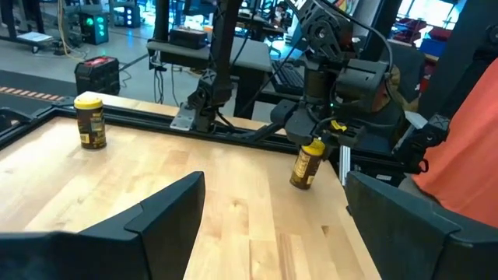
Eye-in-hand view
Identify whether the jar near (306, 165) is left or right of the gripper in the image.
right
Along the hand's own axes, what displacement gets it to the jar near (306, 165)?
right: 10.6cm / down: 17.3cm / forward: 39.2cm
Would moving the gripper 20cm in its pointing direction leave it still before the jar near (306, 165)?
yes
